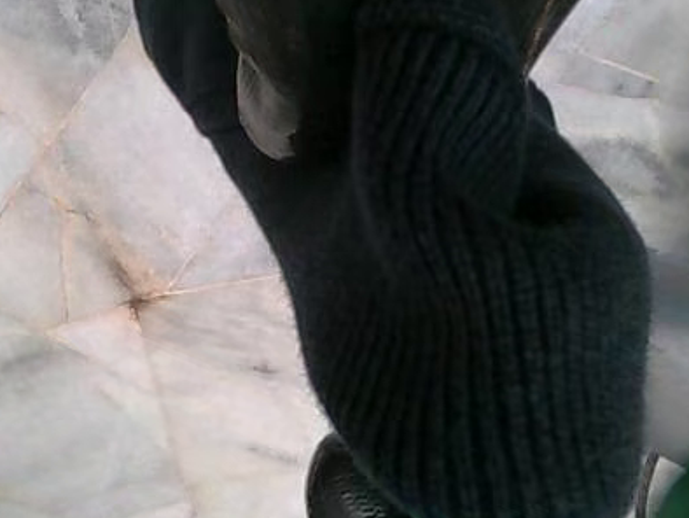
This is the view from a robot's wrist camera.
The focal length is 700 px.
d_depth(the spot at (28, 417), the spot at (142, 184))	5.3 inches
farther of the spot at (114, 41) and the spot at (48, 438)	the spot at (48, 438)
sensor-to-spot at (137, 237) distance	36.1 inches
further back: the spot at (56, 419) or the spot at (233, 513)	the spot at (233, 513)
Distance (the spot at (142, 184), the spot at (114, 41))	7.3 inches
